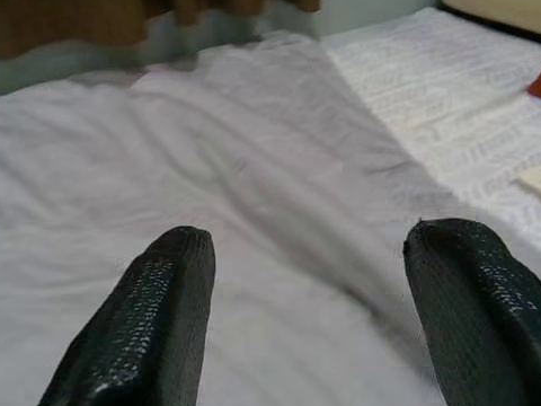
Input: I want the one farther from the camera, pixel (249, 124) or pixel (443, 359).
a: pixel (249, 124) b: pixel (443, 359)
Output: a
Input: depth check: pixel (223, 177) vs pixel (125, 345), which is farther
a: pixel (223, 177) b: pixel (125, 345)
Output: a
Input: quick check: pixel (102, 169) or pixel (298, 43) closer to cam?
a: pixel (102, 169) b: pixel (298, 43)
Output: a
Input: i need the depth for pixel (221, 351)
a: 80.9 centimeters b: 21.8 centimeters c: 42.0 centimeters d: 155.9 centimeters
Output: c
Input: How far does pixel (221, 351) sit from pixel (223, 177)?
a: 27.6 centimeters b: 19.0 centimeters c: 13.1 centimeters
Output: a
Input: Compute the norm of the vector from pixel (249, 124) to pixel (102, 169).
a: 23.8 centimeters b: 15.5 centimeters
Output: a
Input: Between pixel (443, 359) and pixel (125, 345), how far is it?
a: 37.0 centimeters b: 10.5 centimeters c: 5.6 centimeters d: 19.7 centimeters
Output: c
